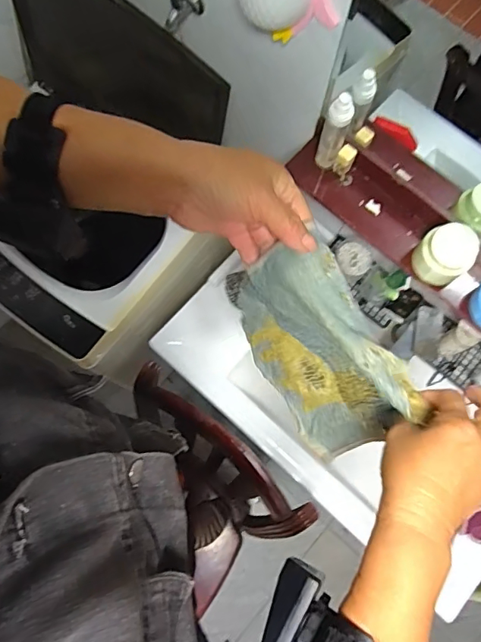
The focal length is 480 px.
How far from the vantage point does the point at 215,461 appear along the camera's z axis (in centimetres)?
123.5

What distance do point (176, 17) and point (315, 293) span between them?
2.286 feet

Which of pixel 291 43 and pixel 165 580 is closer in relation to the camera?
pixel 165 580

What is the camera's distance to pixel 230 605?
131.9 centimetres

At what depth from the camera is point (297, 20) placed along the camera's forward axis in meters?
0.668

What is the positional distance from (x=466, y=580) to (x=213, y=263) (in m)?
0.844

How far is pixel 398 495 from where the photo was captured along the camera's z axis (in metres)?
0.335

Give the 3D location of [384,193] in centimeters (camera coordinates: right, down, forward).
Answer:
(24.8, -22.0, 83.7)

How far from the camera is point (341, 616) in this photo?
12.43 inches

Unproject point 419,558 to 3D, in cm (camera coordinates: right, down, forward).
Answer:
(11.5, 15.4, 31.3)

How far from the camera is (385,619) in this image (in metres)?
0.302

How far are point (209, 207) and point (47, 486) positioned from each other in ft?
0.663

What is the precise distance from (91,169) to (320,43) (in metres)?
0.711

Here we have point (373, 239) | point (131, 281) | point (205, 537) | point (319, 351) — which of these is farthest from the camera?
point (205, 537)

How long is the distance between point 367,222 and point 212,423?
463mm

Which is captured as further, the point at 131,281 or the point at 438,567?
the point at 131,281

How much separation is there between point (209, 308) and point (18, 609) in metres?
0.900

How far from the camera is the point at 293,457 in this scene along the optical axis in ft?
3.454

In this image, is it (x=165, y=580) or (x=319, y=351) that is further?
(x=319, y=351)

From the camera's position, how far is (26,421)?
0.277 meters

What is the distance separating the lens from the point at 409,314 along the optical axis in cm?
98.7

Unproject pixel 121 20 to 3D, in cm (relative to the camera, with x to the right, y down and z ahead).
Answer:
(-21.9, -55.1, 88.9)

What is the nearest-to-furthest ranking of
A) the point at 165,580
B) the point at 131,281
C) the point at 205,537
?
1. the point at 165,580
2. the point at 131,281
3. the point at 205,537
